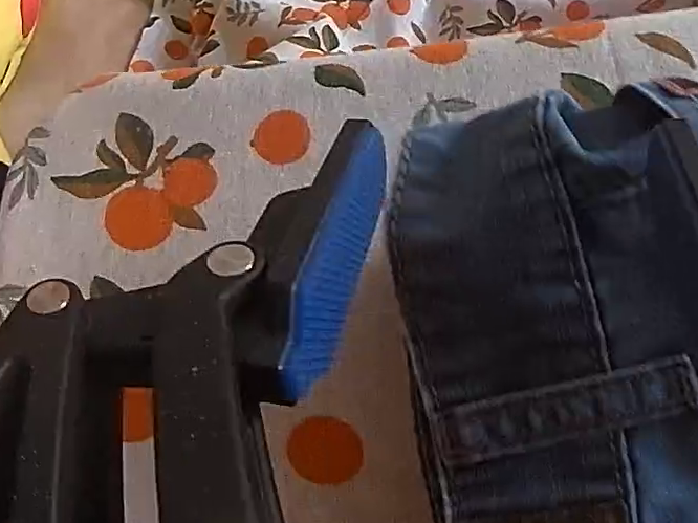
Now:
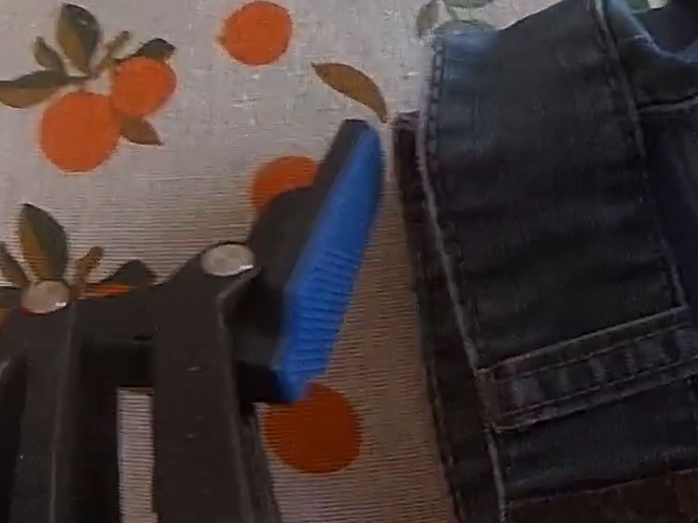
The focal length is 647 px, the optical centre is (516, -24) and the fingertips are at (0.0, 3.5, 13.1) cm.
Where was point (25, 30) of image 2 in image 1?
[89, 135]
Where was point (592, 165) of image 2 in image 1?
[529, 251]
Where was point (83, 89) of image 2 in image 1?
[140, 184]
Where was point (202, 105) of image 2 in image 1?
[239, 198]
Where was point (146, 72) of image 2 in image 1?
[192, 171]
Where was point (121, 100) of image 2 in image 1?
[172, 193]
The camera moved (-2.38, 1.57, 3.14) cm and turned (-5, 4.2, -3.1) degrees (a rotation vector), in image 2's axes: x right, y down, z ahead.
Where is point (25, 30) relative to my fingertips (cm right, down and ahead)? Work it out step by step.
Match in image 1: (89, 135)
Lens distortion: too large to triangulate
Depth by eye ≈ 14.9 cm
Right of the camera ≈ -14.4 cm
Down from the camera ≈ 1.6 cm
From the fingertips = (right, down, depth) - fingertips = (-14.4, 1.6, 14.9) - (0.0, 3.5, 13.1) = (-14.4, -1.9, 1.8) cm
If I closed now, would that point be between the fingertips? no
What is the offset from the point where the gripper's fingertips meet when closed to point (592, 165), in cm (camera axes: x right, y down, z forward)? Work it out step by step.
Match in image 1: (529, 251)
Lens distortion: noticeable, but triangulation still works here
Corrected for the turn = (529, 251) rotated by (5, -4.2, 3.1) degrees = (469, 186)
Disparity in x = 469 - 592 = -123 px
Pixels from centre = 469 - 516 = -47 px
Depth = (focal length · move right - pixels from centre · move ahead) / disparity = (647 · (-2.38) - (-47) · 3.14) / (-123) = (-1539.86 - (-147.58)) / (-123) = -1392.28 / (-123) = 11.3 cm
Right of the camera = (x - centre x) · depth / focal length = (592 - 516) · 11.3 / 647 = 1.3 cm
Down from the camera = (y - centre y) · depth / focal length = (165 - (-24)) · 11.3 / 647 = 3.3 cm
From the fingertips = (right, down, depth) - fingertips = (1.3, 3.3, 11.3) - (0.0, 3.5, 13.1) = (1.3, -0.2, -1.8) cm
If I closed now, would that point be between the fingertips? yes
